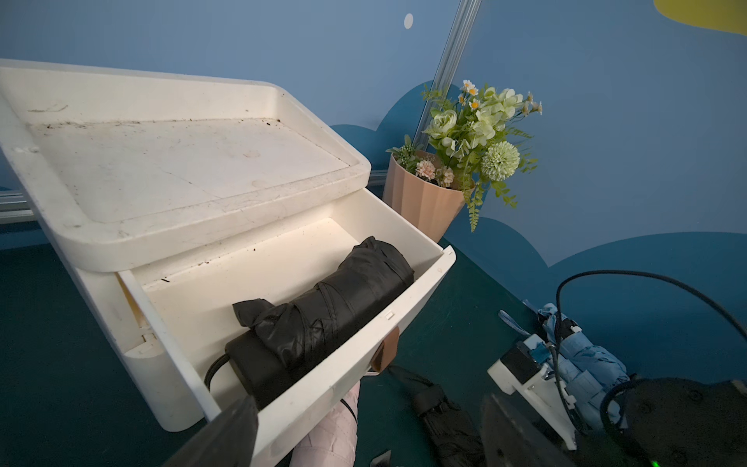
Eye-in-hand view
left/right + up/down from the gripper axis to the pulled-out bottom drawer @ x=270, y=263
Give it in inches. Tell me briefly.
It's 4.0 inches left and 1.8 inches down.
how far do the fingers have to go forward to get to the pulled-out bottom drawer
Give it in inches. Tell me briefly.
6.7 inches along the approach axis.
